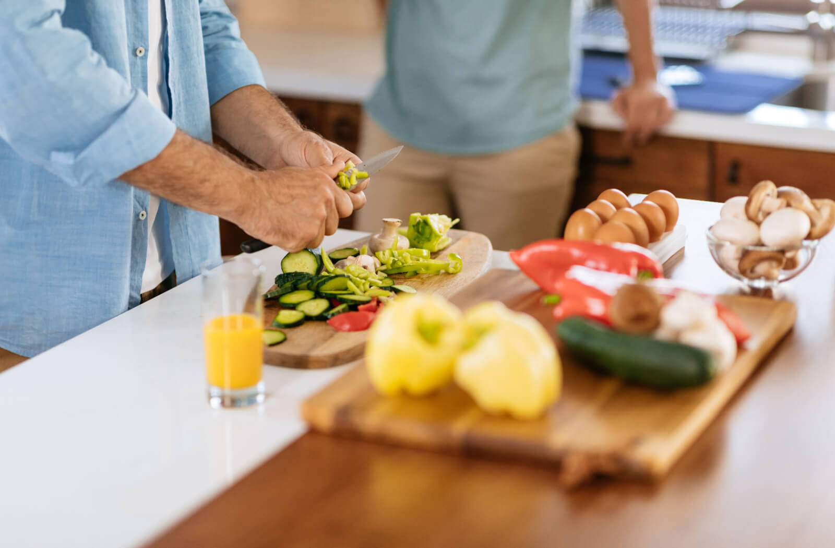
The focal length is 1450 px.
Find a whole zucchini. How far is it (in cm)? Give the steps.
Position in the image: (635, 356)
Edges: (557, 334), (712, 376)
Span in pixels = sqrt((712 - 557)**2 + (376 - 334)**2) = 161 px
Real span ~ 14.6 cm
Depth = focal length * real span / span in pixels = 1450 * 14.6 / 161 = 131.5 cm
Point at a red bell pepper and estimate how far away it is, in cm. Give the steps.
Position in the image: (582, 254)
Edges: (513, 261), (657, 259)
Span in pixels = sqrt((657 - 513)**2 + (261 - 259)**2) = 144 px
Real span ~ 15.6 cm
Depth = focal length * real span / span in pixels = 1450 * 15.6 / 144 = 157.1 cm
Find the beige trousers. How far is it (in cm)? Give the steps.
Position in the image: (476, 186)
Edges: (371, 183), (573, 190)
Span in pixels = sqrt((573 - 371)**2 + (190 - 183)**2) = 202 px
Real span ~ 38.1 cm
Depth = focal length * real span / span in pixels = 1450 * 38.1 / 202 = 273.5 cm
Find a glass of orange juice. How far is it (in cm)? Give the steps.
Position in the image: (234, 332)
Edges: (234, 259), (234, 406)
Span in pixels = 406 - 259 = 147 px
Real span ~ 14.3 cm
Depth = focal length * real span / span in pixels = 1450 * 14.3 / 147 = 141.1 cm
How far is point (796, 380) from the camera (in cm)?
144.0
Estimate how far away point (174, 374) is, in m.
1.51
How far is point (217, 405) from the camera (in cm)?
143.0
